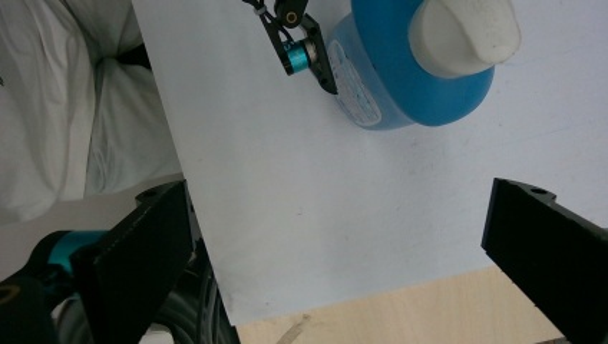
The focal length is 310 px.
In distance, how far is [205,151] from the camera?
11.74 inches

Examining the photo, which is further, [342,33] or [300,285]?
[300,285]

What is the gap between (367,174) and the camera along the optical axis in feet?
0.998

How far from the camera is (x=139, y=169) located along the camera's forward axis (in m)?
0.435

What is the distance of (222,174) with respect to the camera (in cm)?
30.1

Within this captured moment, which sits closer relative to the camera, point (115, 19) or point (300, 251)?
point (300, 251)

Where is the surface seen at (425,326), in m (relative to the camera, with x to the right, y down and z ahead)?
(0.135, 0.172, 0.345)

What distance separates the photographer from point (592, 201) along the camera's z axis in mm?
313

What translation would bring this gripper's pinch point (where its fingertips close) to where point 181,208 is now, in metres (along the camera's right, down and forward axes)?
(-0.045, 0.005, -0.019)

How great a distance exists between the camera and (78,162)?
1.314 ft

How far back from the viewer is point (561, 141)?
0.304 metres

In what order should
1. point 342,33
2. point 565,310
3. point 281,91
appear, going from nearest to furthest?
1. point 565,310
2. point 342,33
3. point 281,91

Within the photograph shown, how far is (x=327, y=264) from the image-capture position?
31.5 cm

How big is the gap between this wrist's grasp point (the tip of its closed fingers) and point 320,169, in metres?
0.191

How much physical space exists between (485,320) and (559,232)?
0.346m

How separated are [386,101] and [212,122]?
185mm

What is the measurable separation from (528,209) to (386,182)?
226mm

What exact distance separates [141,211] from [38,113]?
0.398 metres

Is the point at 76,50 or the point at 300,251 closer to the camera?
the point at 300,251

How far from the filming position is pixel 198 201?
0.998ft

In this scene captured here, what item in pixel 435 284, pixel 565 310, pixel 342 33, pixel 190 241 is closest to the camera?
pixel 565 310

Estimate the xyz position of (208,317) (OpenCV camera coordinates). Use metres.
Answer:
(-0.139, 0.215, 0.455)

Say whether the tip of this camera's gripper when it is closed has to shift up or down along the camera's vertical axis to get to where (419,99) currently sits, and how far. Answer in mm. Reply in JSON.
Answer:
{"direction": "up", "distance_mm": 38}

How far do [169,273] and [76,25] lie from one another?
17.27 inches

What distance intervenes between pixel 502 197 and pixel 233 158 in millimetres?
245

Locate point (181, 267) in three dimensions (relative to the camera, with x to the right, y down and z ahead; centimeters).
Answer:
(-3.6, 2.8, 9.2)

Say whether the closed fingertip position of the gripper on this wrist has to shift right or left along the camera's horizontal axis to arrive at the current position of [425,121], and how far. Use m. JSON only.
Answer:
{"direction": "right", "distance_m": 0.047}
